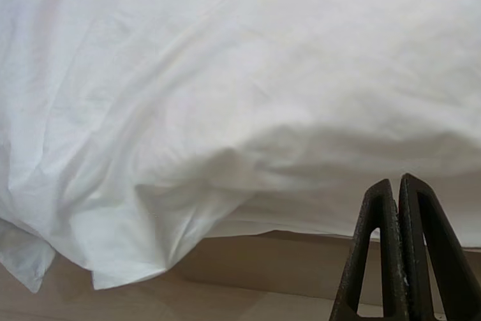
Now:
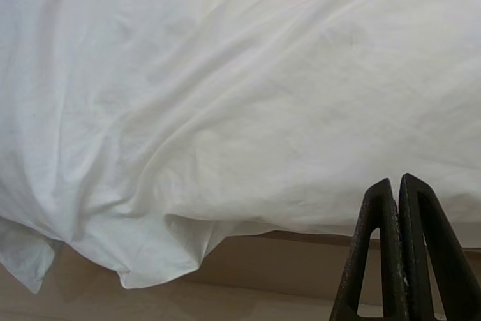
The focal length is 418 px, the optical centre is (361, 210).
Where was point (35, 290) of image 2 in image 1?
[34, 289]
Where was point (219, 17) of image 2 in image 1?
[216, 15]
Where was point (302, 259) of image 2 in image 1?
[301, 258]
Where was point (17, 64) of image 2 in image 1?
[14, 63]
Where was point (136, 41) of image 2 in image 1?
[133, 39]
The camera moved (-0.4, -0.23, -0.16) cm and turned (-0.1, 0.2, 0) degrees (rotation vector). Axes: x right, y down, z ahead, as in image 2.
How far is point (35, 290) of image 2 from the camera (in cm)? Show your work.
Same point in image 1: (34, 289)
Lens distortion: small
Without the rotation = (34, 289) rotated by (0.1, -0.2, 0) degrees = (32, 288)
Parallax in x = 32 - 35 = -3 px, too small to triangulate
Depth ≈ 82.2 cm
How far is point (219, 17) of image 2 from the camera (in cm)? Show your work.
Same point in image 1: (216, 15)
Lens distortion: small
Without the rotation = (216, 15) rotated by (0.1, -0.2, 0) degrees = (214, 14)
Parallax in x = 214 - 219 = -5 px, too small to triangulate
Depth ≈ 40.6 cm
